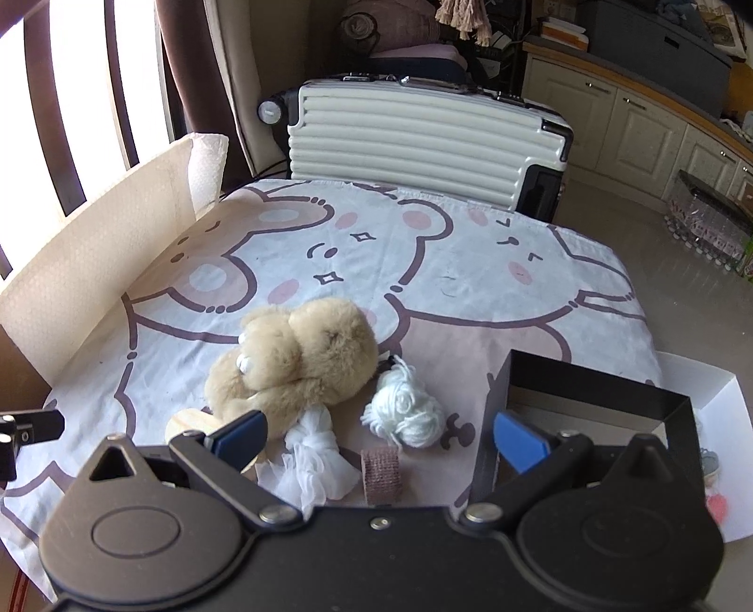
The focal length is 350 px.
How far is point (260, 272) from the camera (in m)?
0.42
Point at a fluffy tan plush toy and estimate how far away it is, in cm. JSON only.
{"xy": [304, 356], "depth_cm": 25.7}
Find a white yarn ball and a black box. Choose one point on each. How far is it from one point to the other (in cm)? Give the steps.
White yarn ball: at (401, 413), depth ~ 25.1 cm
Black box: at (555, 396), depth ~ 28.3 cm
Difference across the image ~ 14.1 cm
Depth difference = 28.3 - 25.1 = 3.2 cm
Straight-line distance = sqrt(difference across the image**2 + depth difference**2) = sqrt(14.1**2 + 3.2**2) = 14.5 cm
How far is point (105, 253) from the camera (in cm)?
34.8
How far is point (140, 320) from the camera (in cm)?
36.8
